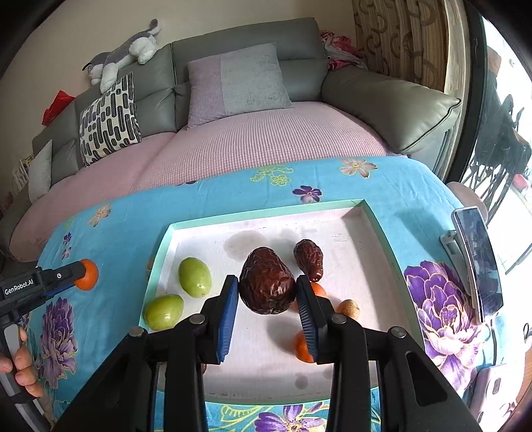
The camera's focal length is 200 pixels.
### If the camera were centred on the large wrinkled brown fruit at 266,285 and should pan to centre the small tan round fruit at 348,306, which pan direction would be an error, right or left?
Left

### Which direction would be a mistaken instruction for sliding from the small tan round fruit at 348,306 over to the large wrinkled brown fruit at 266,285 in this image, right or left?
Right

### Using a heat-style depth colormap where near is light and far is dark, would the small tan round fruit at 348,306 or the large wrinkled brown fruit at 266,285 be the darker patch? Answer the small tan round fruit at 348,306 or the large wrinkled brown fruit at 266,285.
The small tan round fruit

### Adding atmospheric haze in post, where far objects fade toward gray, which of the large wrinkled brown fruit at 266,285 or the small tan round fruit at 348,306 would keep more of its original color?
The large wrinkled brown fruit

